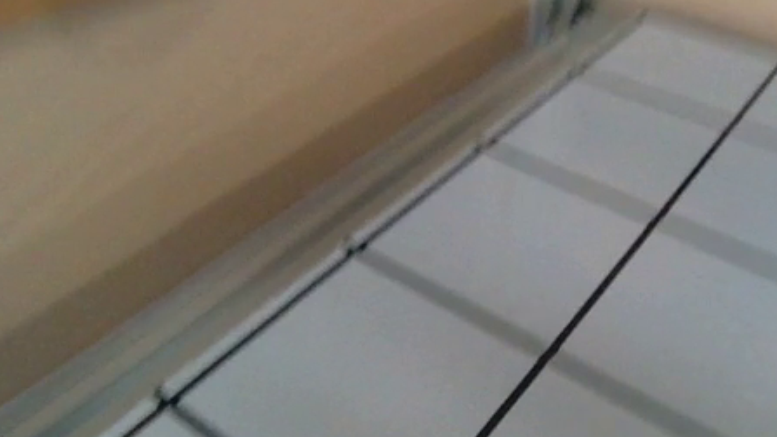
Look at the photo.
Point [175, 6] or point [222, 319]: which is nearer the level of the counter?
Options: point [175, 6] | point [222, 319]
point [222, 319]
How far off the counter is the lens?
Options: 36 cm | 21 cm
21 cm
